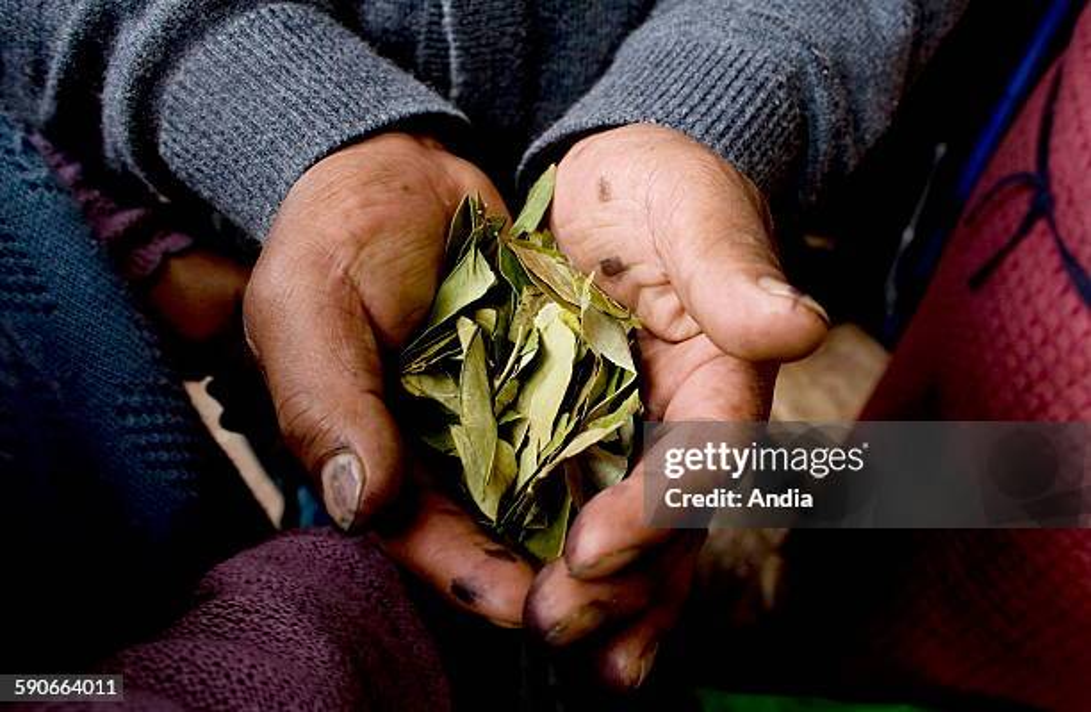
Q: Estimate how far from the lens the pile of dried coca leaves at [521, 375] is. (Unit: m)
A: 0.41 m
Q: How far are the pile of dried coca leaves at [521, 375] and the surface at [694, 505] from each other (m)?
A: 0.08 m
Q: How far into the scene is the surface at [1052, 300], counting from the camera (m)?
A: 0.43 m
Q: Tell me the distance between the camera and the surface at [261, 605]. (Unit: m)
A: 0.33 m
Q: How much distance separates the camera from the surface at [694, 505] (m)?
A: 0.35 m
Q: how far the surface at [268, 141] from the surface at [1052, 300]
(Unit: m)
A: 0.26 m
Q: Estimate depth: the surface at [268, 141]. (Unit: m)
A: 0.43 m
